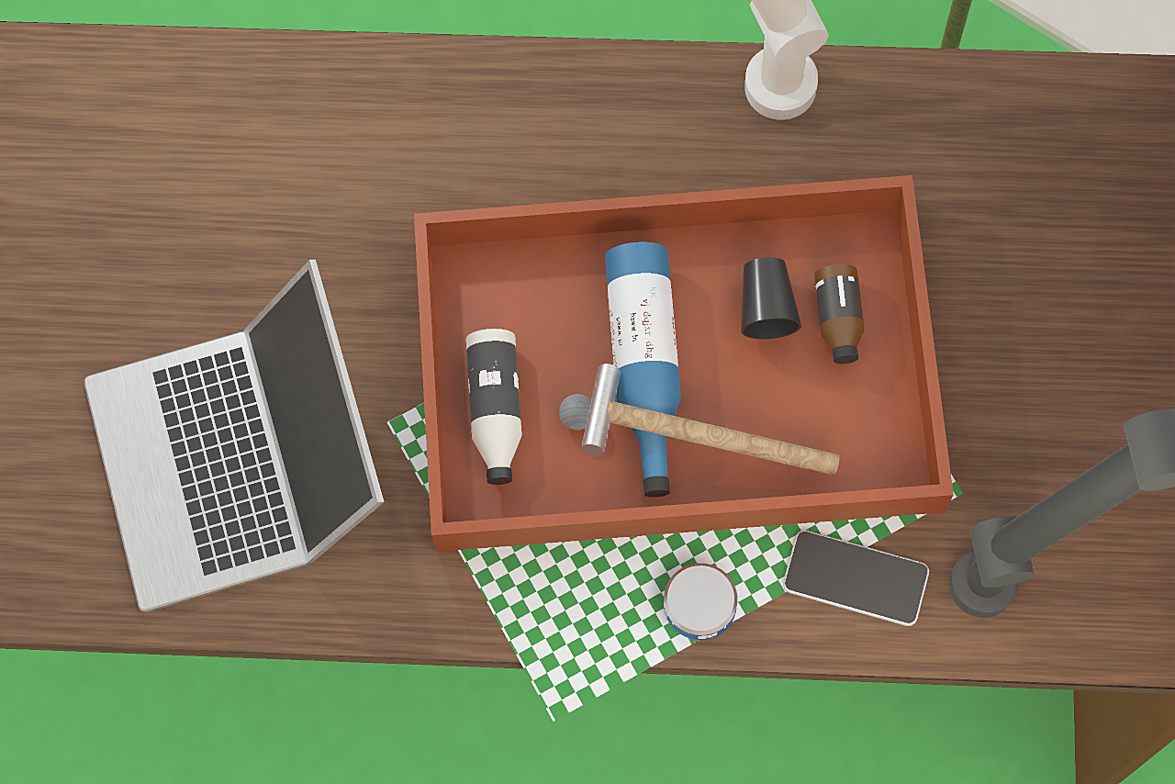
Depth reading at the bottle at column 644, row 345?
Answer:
2.72 m
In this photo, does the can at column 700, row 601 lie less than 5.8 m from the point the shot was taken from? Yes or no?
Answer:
yes
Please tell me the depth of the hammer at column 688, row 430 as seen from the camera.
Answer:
2.69 m
